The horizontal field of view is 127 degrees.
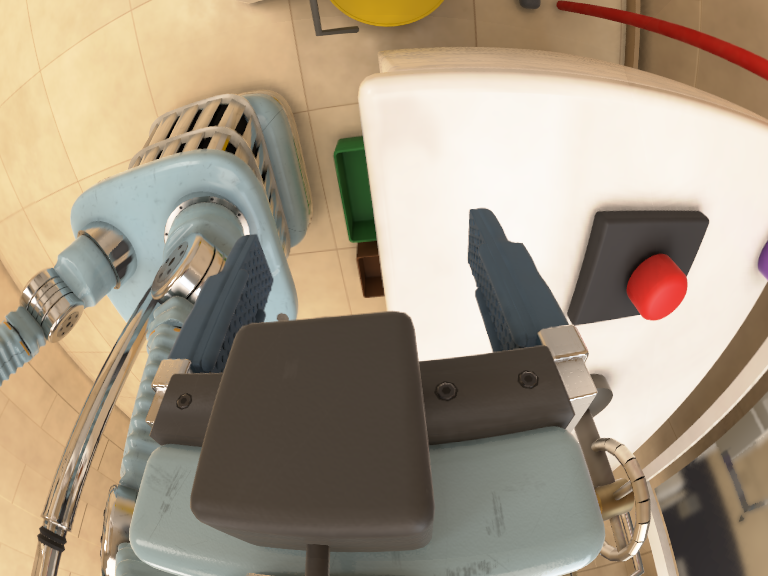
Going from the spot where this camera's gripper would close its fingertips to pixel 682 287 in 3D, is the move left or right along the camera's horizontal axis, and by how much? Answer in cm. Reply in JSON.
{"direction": "right", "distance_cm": 24.6}

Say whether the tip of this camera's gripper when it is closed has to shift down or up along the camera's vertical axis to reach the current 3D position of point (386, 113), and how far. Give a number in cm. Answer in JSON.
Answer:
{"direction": "up", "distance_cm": 8.1}

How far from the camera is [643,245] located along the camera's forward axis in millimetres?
223

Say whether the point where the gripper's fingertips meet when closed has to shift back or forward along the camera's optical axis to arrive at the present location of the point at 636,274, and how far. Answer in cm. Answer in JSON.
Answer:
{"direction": "forward", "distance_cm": 7.2}

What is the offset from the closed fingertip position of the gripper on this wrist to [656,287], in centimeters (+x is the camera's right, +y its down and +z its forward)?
(21.7, 1.9, 5.2)

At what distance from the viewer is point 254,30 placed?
73.6 cm

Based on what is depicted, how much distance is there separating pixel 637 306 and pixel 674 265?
1.84 inches

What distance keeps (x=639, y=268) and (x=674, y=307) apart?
5.0 cm

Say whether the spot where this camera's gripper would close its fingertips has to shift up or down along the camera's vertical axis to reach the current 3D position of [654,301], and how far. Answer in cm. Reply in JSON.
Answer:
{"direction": "down", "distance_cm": 3.0}

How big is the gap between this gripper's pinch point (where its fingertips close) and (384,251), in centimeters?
9.3

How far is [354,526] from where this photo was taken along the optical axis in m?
0.032

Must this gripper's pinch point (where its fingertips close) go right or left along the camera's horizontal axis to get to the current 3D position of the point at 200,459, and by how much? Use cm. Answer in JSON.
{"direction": "left", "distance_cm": 1.6}

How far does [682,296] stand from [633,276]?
0.163ft

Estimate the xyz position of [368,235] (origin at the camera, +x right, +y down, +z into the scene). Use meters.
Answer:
(-0.048, -0.164, 1.075)

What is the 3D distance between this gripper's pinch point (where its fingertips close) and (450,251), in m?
0.107

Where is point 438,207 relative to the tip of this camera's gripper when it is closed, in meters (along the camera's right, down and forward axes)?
(0.045, -0.034, 0.067)

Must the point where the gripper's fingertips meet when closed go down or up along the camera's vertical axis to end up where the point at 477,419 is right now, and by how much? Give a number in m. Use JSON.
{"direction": "down", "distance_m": 0.045}

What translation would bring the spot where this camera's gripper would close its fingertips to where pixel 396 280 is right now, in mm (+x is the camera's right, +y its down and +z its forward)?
(18, 14, 107)

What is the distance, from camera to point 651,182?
206mm

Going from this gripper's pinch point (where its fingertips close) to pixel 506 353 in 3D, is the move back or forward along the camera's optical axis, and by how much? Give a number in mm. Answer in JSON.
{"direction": "back", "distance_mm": 84}
